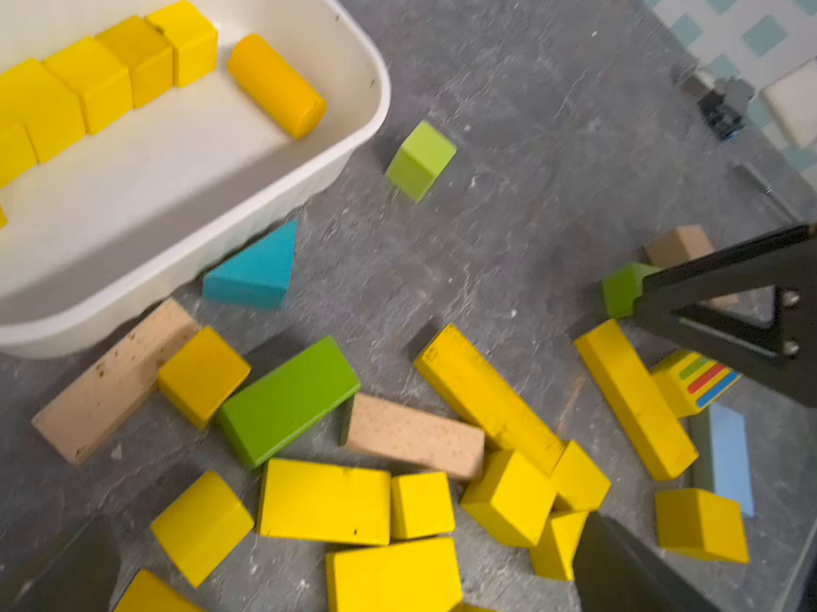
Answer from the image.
Which side edge of the image is the plain tan wooden block @ (86, 413) not close to, right or left?
right
In a sideways sweep starting at the far right edge of the camera view, does the gripper line up with the plain tan wooden block @ (86, 413) after or before its current spot?
after
